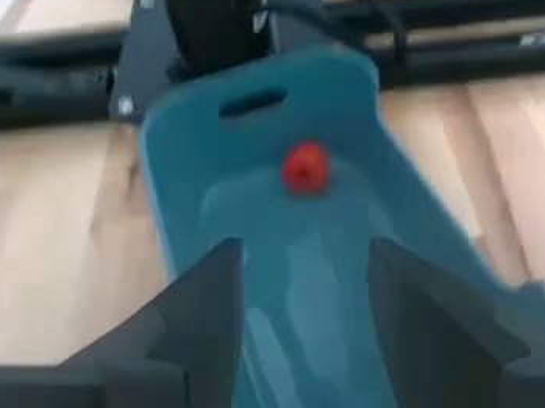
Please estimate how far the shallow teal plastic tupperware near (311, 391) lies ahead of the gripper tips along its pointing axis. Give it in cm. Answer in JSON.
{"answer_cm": 5}
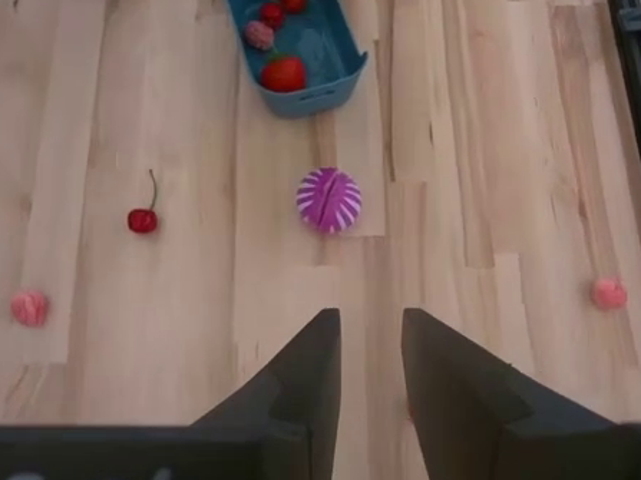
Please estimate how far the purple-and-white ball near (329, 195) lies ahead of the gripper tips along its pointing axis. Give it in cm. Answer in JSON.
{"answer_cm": 28}
